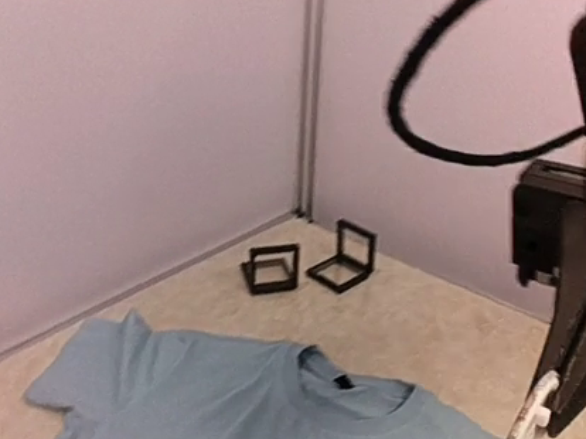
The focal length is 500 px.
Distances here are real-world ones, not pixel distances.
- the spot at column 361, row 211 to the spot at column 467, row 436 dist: 52.7 centimeters
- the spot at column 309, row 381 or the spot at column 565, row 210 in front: the spot at column 565, row 210
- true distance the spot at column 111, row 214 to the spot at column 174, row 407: 29.4 centimeters
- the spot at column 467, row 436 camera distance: 46.8 centimeters
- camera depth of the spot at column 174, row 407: 50.8 centimeters
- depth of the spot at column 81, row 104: 58.5 centimeters
